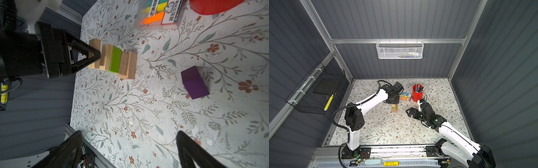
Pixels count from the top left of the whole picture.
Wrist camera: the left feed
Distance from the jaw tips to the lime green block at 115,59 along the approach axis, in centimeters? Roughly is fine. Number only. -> 18
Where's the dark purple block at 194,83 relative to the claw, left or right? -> right
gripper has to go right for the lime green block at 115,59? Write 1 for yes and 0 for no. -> 0
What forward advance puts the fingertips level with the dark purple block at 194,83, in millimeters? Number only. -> 85
